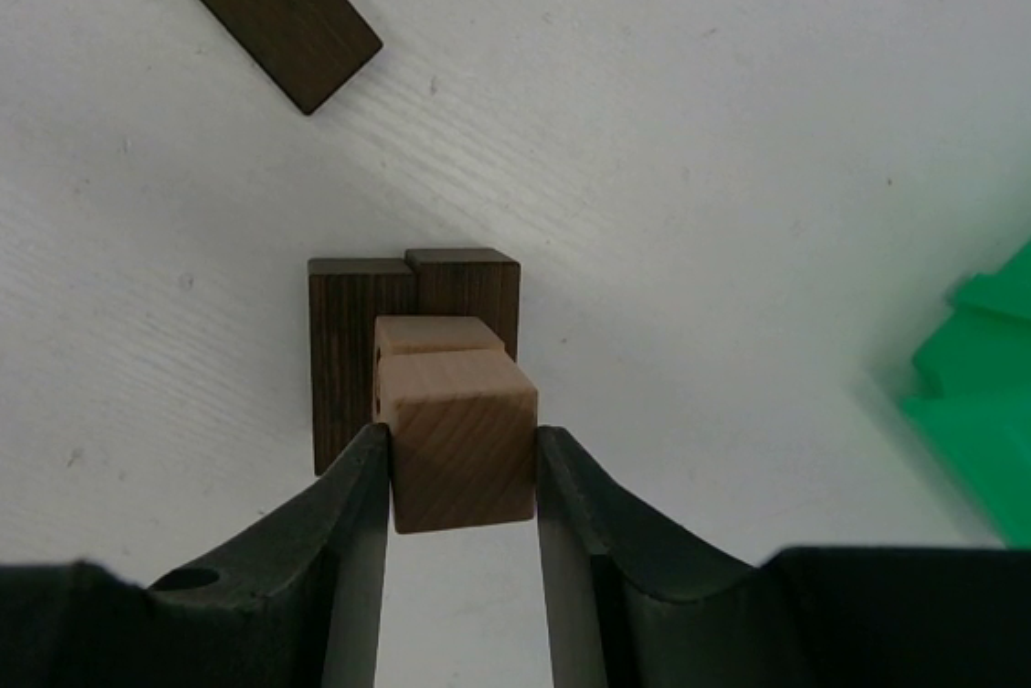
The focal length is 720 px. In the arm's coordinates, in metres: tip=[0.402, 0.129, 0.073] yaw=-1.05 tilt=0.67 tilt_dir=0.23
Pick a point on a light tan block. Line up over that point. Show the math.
Light tan block: pixel (457, 436)
Where the gripper would land: (468, 423)
Offset right in the image ≈ -0.004 m
Offset up in the image ≈ 0.001 m
Image right, in the arm's axes = (cos(yaw), sin(yaw)) = (cos(-1.05), sin(-1.05)) = (0.498, -0.867)
Image up, in the arm's axes = (-sin(yaw), cos(yaw)) = (0.867, 0.498)
Move = offset right × image right + offset up × image up = -0.004 × (0.498, -0.867) + 0.001 × (0.867, 0.498) = (-0.001, 0.004) m
New position = tip + move = (0.402, 0.129) + (-0.001, 0.004) = (0.401, 0.133) m
Distance to move = √((-0.001)² + 0.004²) = 0.004 m
Lined up before the move (within 0.02 m)? 0.004 < 0.02, so yes
